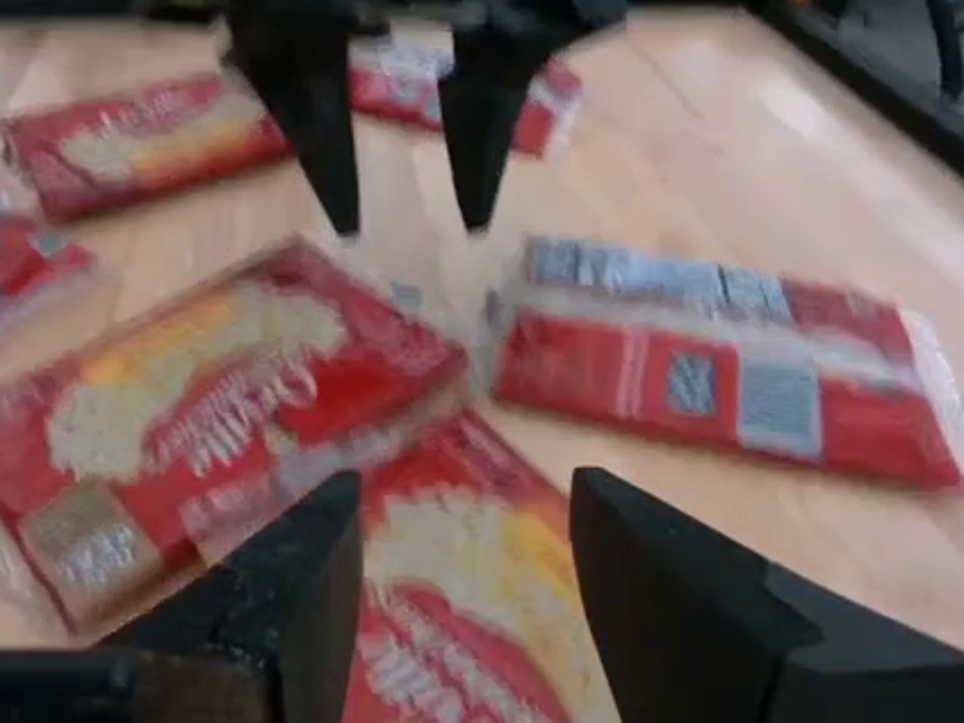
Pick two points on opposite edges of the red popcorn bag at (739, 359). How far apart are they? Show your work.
True span ≈ 17.5 cm
Edges: (495, 311), (960, 403)
Apparent span = sqrt((960 - 495)^2 + (403 - 311)^2) = 474 px
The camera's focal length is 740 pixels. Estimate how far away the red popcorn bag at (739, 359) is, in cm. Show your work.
Distance = focal length * true span / apparent span = 740 * 17.5 / 474 = 27.3 cm
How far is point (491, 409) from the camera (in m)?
0.269
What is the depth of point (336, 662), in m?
0.083
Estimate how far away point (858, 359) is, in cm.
28.0
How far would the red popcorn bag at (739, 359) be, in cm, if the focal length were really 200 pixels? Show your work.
Distance = focal length * true span / apparent span = 200 * 17.5 / 474 = 7.4 cm
